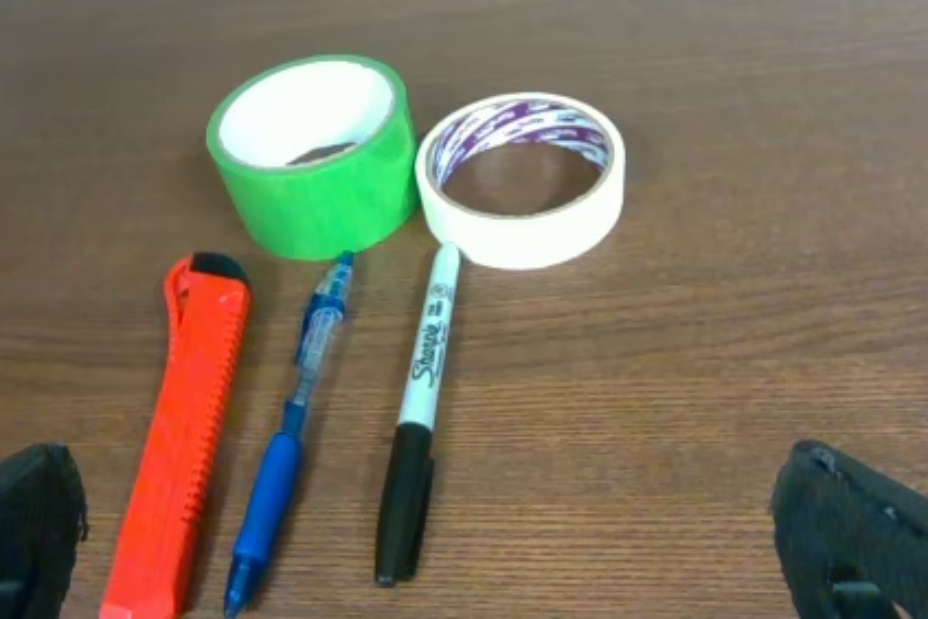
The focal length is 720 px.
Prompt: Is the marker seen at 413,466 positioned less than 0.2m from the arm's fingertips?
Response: yep

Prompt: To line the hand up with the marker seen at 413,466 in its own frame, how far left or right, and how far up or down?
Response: left by 0.007m; down by 0.094m

